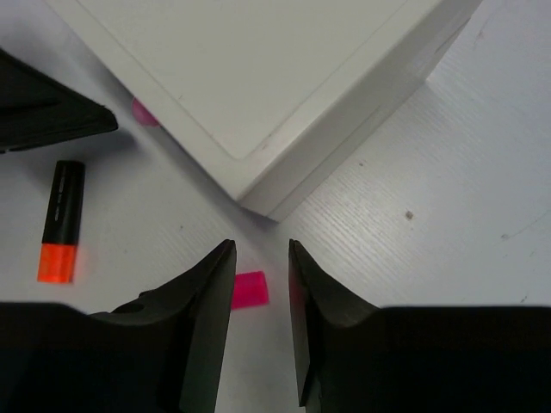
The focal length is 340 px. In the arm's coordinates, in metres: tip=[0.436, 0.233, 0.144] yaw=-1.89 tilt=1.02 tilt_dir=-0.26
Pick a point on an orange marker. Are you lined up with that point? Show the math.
Orange marker: pixel (60, 238)
Going straight down, the gripper lands at: (283, 252)
Offset right in the picture: about -0.186 m
Offset up in the picture: about 0.009 m
Picture right, in the arm's axes = (cos(yaw), sin(yaw)) = (cos(-1.89), sin(-1.89)) = (-0.314, -0.949)
Picture up, in the arm's axes = (-sin(yaw), cos(yaw)) = (0.949, -0.314)
Move = offset right * picture right + offset up * picture up = -0.186 * (-0.314, -0.949) + 0.009 * (0.949, -0.314) = (0.067, 0.174) m
Goal = tip + move = (0.436, 0.233) + (0.067, 0.174) = (0.503, 0.407) m
Distance to move = sqrt(0.067^2 + 0.174^2) = 0.186 m
Lined up (within 0.02 m)? 0.186 >= 0.02, so no
